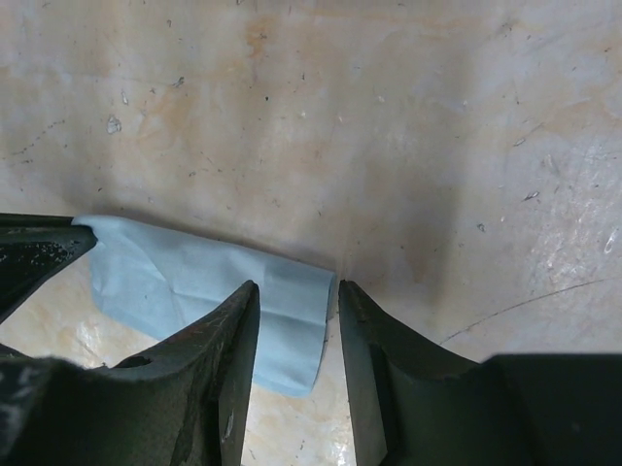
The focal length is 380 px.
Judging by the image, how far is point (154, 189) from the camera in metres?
0.176

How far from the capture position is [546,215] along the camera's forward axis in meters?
0.119

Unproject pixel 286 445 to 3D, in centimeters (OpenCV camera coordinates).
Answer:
(-1.2, 10.3, 18.7)

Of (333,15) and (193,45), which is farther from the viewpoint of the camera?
(193,45)

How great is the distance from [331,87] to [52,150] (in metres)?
0.154

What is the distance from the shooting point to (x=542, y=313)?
127 mm

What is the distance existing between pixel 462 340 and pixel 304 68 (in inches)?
4.51

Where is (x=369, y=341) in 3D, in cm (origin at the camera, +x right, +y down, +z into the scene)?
(1.3, 2.4, 8.7)

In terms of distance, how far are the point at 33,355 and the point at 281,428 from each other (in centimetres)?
18.4

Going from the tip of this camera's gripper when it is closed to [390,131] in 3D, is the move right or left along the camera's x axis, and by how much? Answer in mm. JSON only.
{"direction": "right", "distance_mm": 31}

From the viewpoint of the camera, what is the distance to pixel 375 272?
14.6cm

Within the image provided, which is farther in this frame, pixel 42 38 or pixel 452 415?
pixel 42 38

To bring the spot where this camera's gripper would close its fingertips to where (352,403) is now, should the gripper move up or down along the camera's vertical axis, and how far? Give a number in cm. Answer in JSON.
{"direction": "down", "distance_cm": 2.8}

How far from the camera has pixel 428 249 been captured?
0.136m

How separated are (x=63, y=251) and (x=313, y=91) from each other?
0.449 ft

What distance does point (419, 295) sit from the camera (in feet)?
0.465

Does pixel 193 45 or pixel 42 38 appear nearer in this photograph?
pixel 193 45

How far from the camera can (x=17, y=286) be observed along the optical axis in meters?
0.169

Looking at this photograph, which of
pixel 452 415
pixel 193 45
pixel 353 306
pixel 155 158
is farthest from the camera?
pixel 155 158

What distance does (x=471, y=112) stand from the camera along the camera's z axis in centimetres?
12.0

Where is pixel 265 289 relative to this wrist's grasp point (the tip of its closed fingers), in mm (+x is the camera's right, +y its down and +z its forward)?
(-16, 3, 17)

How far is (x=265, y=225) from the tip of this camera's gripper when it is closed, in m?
0.030

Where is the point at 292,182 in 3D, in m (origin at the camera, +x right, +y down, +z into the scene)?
(-0.007, -0.021, 0.149)

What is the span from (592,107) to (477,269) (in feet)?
0.192

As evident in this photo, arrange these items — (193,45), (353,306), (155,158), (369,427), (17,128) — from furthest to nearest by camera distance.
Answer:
(17,128)
(155,158)
(193,45)
(353,306)
(369,427)

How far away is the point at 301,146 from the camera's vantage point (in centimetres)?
14.4
